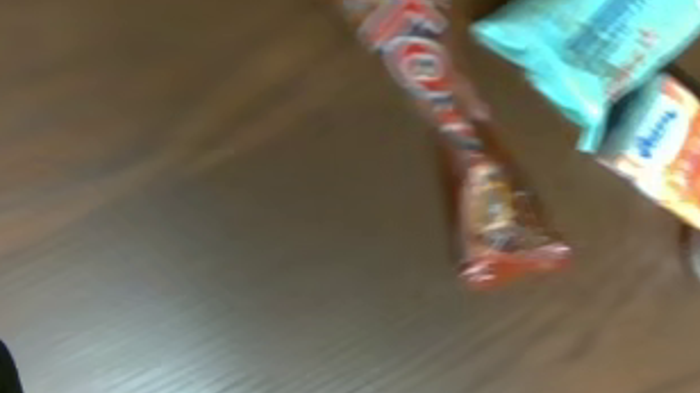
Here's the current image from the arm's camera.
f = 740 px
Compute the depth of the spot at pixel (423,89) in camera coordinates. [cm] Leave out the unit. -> 34.5
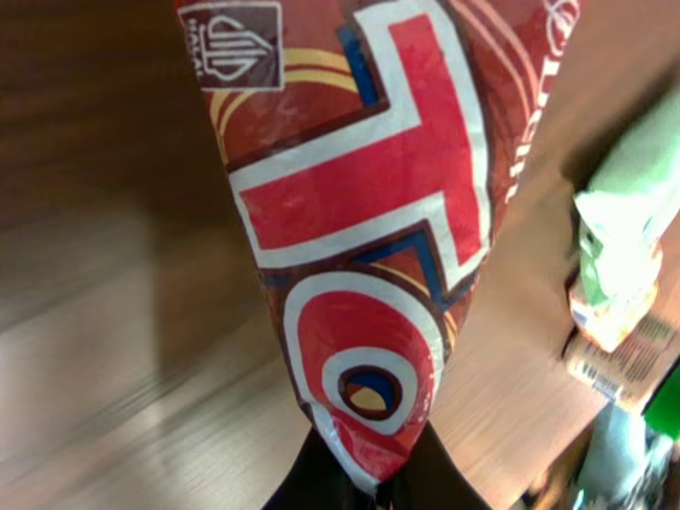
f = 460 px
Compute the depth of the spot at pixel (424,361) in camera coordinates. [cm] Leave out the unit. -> 6.1
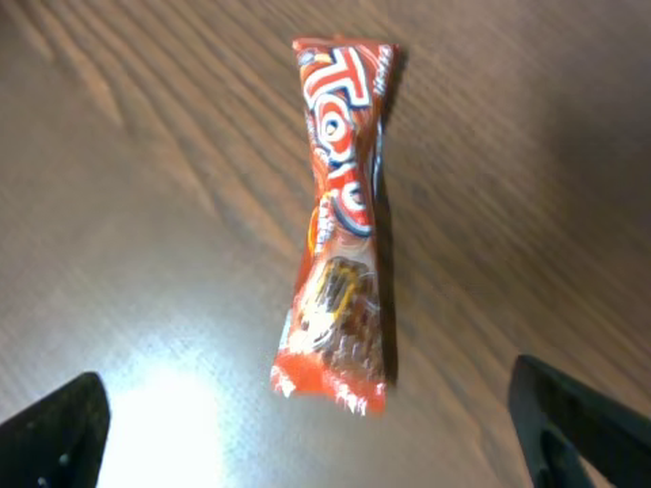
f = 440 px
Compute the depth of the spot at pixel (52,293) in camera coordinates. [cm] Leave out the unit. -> 22.6
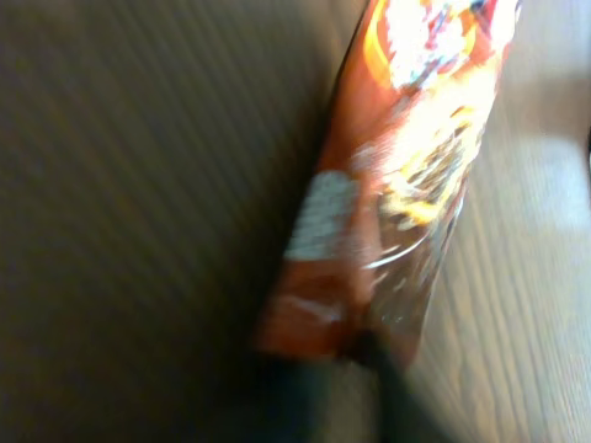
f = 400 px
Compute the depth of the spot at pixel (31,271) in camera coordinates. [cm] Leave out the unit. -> 6.5
